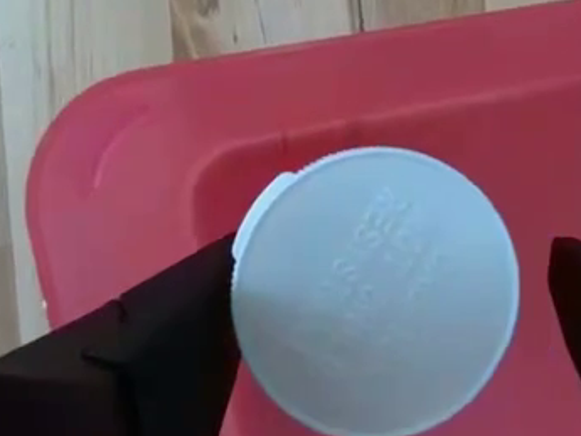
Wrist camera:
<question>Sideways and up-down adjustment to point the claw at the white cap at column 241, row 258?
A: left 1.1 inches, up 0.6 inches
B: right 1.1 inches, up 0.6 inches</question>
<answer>A</answer>
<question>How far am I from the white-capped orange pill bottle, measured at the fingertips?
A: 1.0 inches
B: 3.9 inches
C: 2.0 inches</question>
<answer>A</answer>
